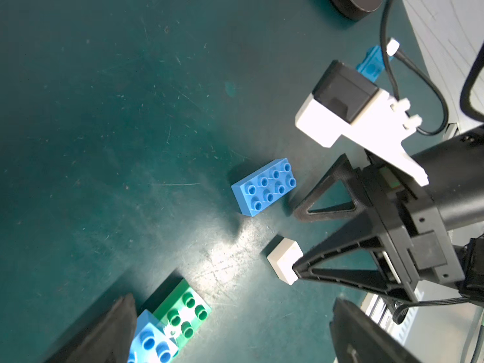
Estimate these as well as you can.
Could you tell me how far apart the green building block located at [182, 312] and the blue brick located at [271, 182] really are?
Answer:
Approx. 13.6 cm
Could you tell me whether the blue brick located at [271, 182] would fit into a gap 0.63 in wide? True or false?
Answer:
False
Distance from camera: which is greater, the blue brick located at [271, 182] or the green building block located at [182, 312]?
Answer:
The blue brick
